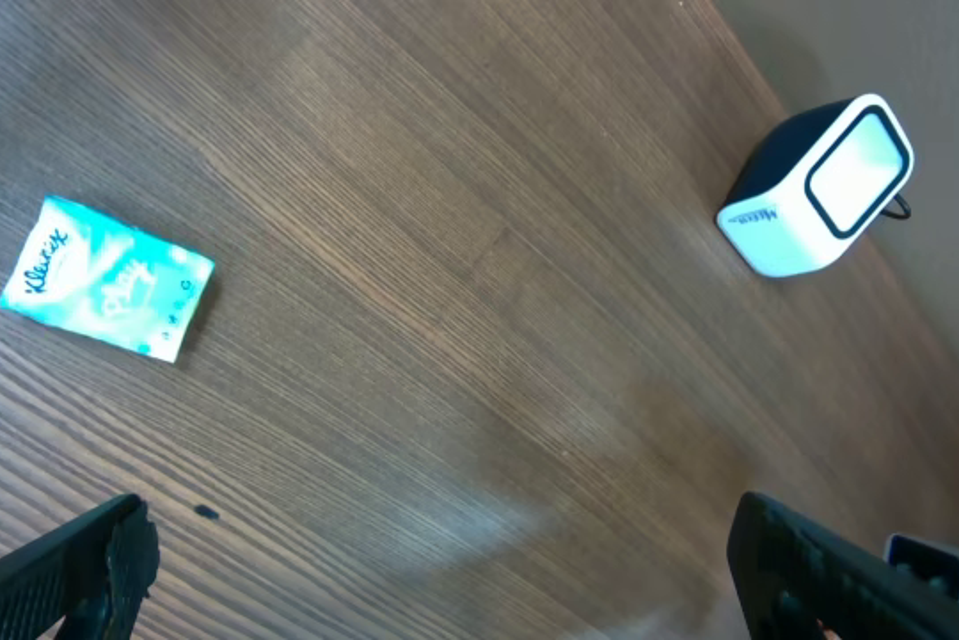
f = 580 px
- please estimate depth for the crinkled packet
- about 25.1 centimeters
- In which direction and by how much should the end effector translate sideways to align with the crinkled packet?
- left 14.7 centimeters
